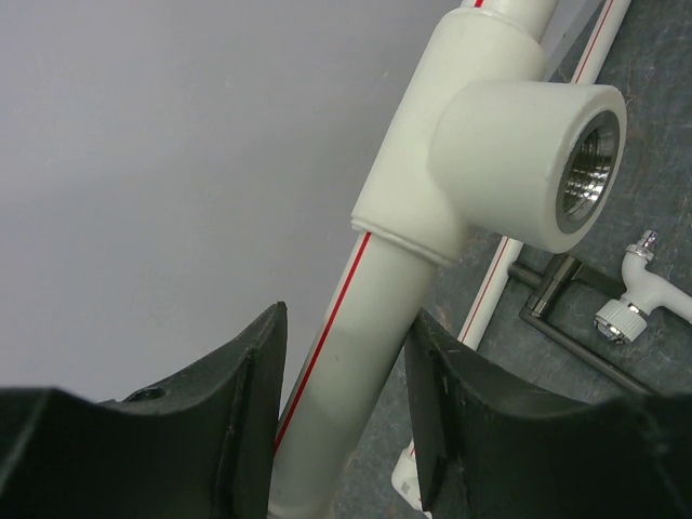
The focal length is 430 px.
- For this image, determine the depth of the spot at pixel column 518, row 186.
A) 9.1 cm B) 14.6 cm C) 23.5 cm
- A
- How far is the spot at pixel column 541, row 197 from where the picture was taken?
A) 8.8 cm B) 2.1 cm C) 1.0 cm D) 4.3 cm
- A
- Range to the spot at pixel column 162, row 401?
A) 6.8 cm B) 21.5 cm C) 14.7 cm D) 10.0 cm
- A
